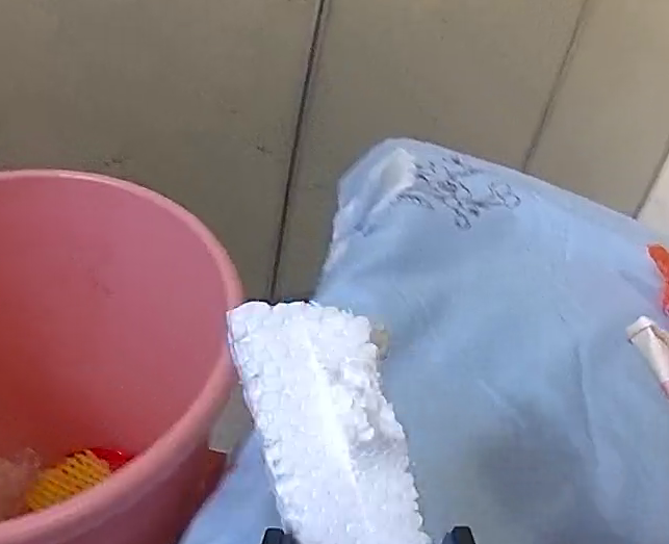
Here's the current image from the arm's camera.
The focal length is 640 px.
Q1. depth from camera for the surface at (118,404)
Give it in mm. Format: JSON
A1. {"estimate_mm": 391}

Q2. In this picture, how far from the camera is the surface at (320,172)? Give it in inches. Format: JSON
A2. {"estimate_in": 32}

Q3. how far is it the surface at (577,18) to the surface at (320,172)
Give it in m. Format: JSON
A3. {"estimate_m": 0.43}

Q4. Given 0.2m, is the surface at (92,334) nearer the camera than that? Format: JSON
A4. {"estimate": false}

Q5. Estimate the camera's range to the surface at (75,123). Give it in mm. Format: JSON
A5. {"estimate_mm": 618}

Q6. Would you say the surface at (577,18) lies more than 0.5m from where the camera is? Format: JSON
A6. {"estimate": true}

